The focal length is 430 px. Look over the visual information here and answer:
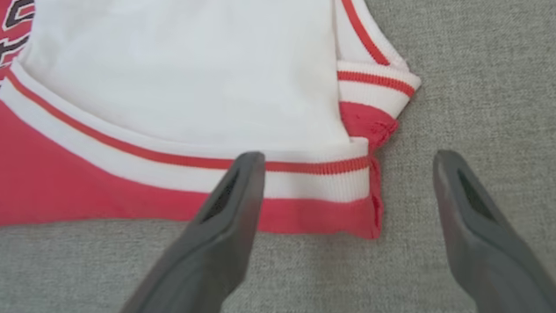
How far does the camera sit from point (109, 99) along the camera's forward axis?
0.17 m

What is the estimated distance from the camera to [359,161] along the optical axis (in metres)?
0.12

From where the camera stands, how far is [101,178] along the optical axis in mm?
160

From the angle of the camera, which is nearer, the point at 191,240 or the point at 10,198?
the point at 191,240

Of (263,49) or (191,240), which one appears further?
(263,49)

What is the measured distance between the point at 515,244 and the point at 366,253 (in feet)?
0.19

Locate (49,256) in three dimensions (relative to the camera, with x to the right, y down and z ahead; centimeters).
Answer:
(-8.3, 3.6, 18.0)

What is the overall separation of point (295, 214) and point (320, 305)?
2.7 cm

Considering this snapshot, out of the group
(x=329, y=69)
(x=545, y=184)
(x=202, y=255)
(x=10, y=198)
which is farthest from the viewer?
(x=10, y=198)

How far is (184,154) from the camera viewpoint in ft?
0.47

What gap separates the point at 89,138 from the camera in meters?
0.16

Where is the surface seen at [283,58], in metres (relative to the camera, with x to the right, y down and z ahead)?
(0.002, -0.033, 0.145)

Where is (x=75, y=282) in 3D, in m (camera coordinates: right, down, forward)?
(-0.069, 0.044, 0.171)

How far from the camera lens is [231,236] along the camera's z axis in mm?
87

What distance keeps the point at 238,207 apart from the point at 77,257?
106 mm

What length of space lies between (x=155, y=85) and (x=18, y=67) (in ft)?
0.21

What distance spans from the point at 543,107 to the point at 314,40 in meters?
0.08

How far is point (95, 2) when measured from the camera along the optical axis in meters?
0.19

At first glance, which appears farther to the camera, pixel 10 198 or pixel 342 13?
pixel 10 198

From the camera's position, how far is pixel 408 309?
122 millimetres

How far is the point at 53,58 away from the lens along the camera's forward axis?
0.622 feet

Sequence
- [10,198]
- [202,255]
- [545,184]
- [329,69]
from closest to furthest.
[202,255], [545,184], [329,69], [10,198]

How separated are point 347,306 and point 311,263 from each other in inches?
0.65
